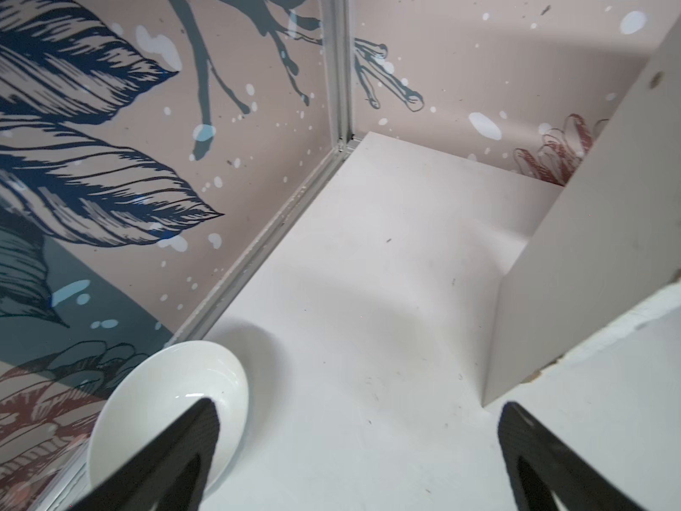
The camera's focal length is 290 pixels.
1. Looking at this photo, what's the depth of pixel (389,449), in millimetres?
262 mm
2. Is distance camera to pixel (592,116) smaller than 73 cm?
Yes
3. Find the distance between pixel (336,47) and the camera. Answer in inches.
19.1 in
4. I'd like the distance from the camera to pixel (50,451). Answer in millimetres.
307 mm
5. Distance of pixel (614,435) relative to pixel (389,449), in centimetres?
21.2 cm
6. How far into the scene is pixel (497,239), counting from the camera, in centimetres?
39.3 cm
